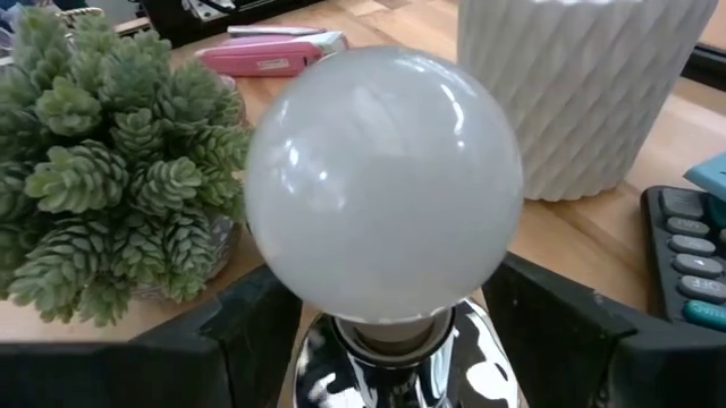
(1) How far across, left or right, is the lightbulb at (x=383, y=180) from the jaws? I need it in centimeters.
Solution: 0.7 cm left
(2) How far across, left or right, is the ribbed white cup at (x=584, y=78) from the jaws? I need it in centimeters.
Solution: 8.8 cm right
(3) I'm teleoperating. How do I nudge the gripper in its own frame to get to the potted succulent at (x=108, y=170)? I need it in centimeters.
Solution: 9.9 cm left, 2.1 cm up, 2.7 cm forward
